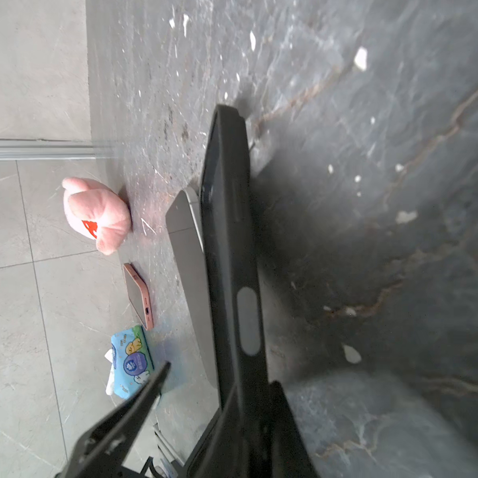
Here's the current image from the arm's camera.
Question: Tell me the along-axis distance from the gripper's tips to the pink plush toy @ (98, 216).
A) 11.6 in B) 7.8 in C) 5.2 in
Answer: A

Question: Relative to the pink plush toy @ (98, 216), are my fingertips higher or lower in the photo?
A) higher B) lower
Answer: B

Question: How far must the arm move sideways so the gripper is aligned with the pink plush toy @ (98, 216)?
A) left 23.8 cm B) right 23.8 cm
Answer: A

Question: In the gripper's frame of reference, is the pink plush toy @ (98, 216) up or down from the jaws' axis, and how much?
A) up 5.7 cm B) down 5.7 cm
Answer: B

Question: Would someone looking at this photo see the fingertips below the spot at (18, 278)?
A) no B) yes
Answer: B

